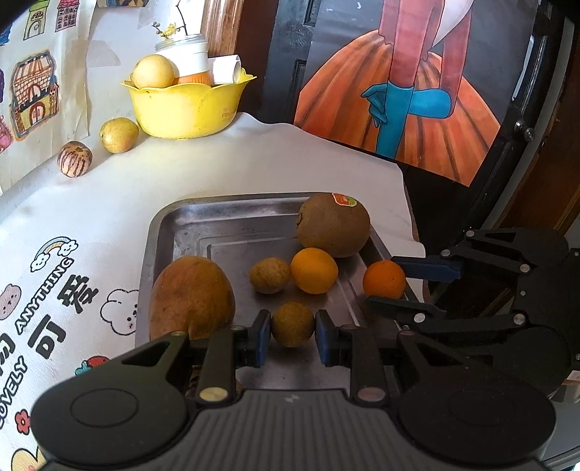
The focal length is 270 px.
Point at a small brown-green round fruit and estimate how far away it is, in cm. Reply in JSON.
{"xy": [293, 321], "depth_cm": 13.4}
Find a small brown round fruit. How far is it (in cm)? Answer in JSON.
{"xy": [75, 157], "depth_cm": 23.8}
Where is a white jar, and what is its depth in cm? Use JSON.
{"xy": [188, 53], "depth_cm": 27.8}
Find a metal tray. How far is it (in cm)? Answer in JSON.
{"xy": [238, 231], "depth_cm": 24.3}
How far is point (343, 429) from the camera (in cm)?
4.7
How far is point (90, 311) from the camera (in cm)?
15.4
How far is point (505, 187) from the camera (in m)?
0.68
